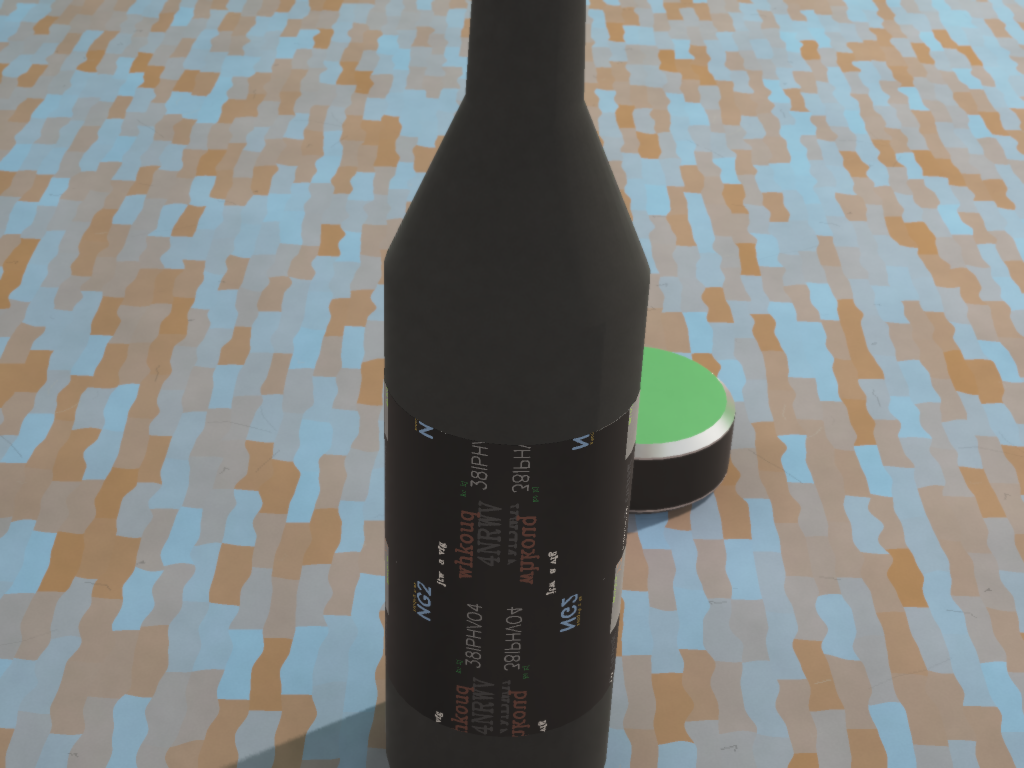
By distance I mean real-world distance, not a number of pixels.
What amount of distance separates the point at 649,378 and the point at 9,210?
1.276 feet

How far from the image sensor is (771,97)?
1.080 m

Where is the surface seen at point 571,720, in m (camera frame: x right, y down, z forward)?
(0.019, 0.106, 0.533)

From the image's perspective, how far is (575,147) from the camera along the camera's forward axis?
0.447m

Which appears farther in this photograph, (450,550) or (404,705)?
(404,705)

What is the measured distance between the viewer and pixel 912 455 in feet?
2.425

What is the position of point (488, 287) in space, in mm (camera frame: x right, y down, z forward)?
(-6, -26, 448)

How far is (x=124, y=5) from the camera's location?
1.178m

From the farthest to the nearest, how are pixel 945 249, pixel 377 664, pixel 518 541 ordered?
1. pixel 945 249
2. pixel 377 664
3. pixel 518 541

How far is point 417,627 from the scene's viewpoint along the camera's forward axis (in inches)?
20.34

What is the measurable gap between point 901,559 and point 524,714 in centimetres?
21.8

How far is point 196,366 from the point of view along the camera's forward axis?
2.558 feet

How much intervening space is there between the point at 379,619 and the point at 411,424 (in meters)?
0.173

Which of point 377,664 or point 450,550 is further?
point 377,664

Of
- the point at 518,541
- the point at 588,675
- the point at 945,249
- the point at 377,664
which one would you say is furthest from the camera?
the point at 945,249

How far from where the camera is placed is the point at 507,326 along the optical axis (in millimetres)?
449

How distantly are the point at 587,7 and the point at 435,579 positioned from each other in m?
0.784

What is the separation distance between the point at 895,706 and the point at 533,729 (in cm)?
15.1

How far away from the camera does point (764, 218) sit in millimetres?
932

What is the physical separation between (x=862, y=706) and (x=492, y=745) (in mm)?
151

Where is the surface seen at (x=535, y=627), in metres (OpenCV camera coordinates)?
(0.007, 0.073, 0.504)

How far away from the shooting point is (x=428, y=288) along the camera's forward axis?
0.456 meters

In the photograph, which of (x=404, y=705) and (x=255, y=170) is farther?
(x=255, y=170)
